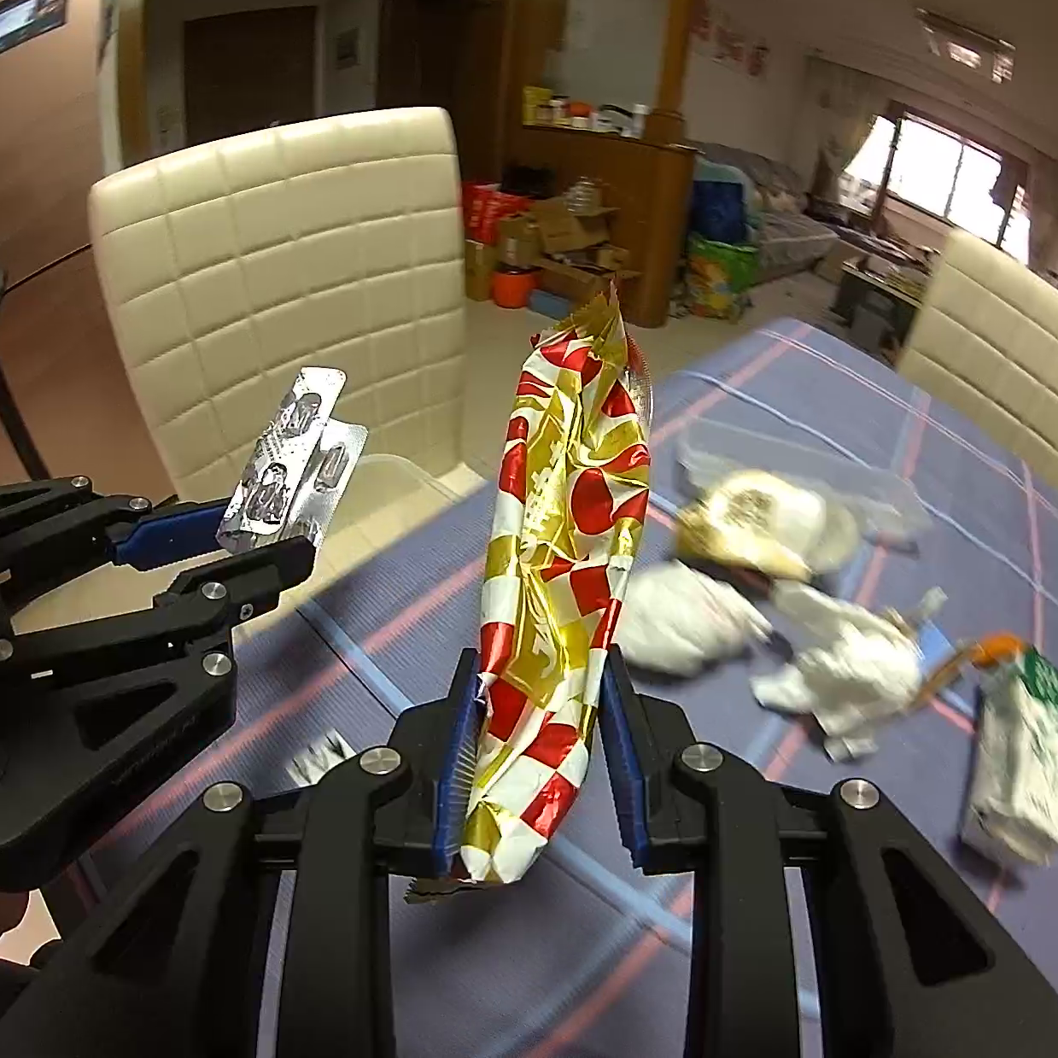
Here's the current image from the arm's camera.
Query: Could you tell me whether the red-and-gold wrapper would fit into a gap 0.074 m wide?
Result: yes
